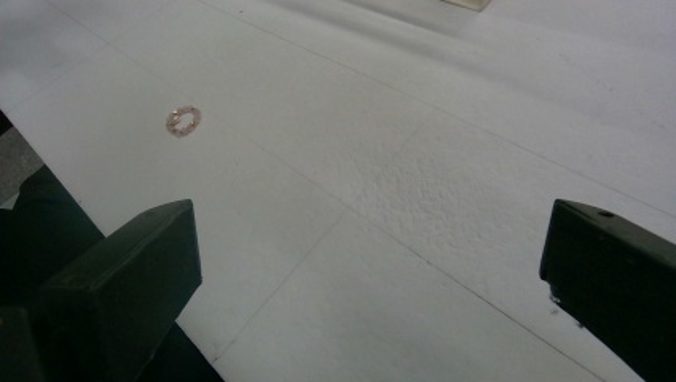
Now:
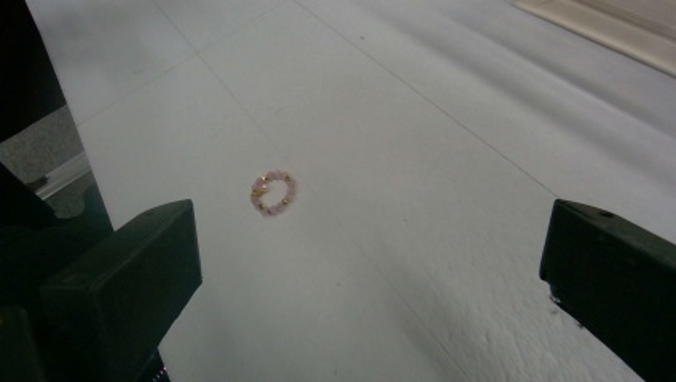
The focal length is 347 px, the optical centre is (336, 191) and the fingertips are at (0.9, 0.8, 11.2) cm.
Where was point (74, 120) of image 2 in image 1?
[2, 110]
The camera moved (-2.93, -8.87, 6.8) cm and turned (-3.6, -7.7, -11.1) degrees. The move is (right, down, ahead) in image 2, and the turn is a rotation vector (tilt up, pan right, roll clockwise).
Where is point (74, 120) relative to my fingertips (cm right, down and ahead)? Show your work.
Match in image 1: (2, 110)
Lens distortion: small
With the camera's turn undone = (2, 110) rotated by (3.6, 7.7, 11.1) degrees = (97, 43)
Disparity in y = 43 - 120 = -77 px
Pixels from centre = 43 - 191 = -148 px
Depth = (focal length * move down - pixels from centre * move ahead) / disparity = (347 * (-8.87) - (-148) * 6.8) / (-77) = (-3077.89 - (-1006.4)) / (-77) = -2071.49 / (-77) = 26.9 cm
Right of the camera: about -20.6 cm
Down from the camera: about -5.6 cm
From the fingertips = (right, down, depth) - fingertips = (-20.6, -5.6, 26.9) - (0.9, 0.8, 11.2) = (-21.5, -6.4, 15.7) cm
If I closed now, would that point be between the fingertips? no
